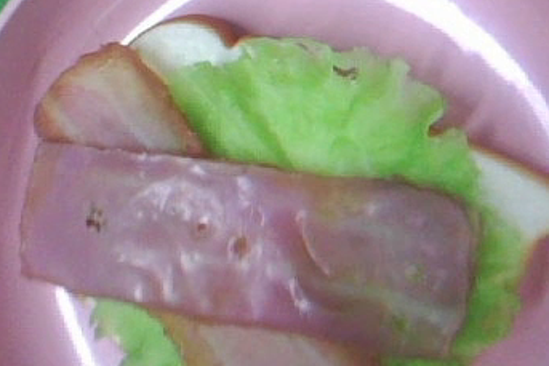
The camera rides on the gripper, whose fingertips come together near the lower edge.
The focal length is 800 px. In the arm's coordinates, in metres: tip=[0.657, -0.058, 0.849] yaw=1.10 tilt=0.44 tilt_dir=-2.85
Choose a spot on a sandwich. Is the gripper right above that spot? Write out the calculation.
Sandwich: pixel (268, 272)
Going straight down, the gripper lands at: (347, 257)
Offset right in the image ~ -0.020 m
Offset up in the image ~ -0.005 m
Image right, in the arm's axes = (cos(yaw), sin(yaw)) = (cos(1.10), sin(1.10)) = (0.454, 0.891)
Image up, in the arm's axes = (-sin(yaw), cos(yaw)) = (-0.891, 0.454)
Move = offset right * image right + offset up * image up = -0.020 * (0.454, 0.891) + (-0.005) * (-0.891, 0.454) = (-0.005, -0.020) m
Goal = tip + move = (0.657, -0.058) + (-0.005, -0.020) = (0.652, -0.078) m
Length of the move = sqrt((-0.005)**2 + (-0.020)**2) = 0.021 m
Lined up (within 0.02 m)? 0.021 >= 0.02, so no
